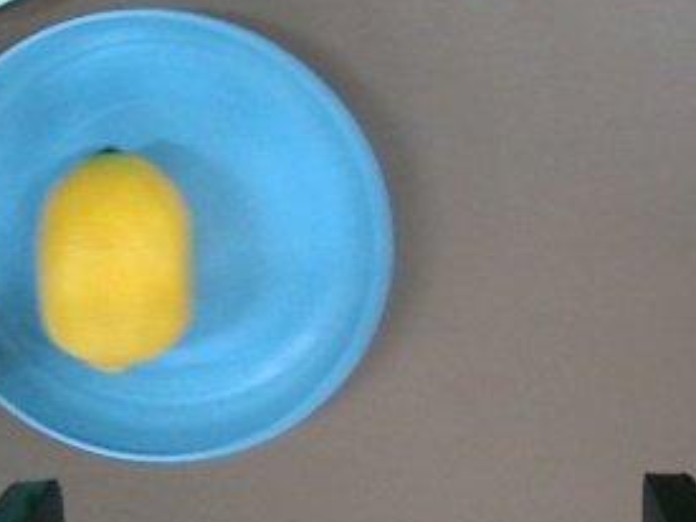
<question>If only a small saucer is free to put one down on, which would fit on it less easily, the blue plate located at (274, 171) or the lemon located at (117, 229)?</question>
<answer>the blue plate</answer>
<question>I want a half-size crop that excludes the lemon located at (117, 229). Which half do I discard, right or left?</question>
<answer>left</answer>
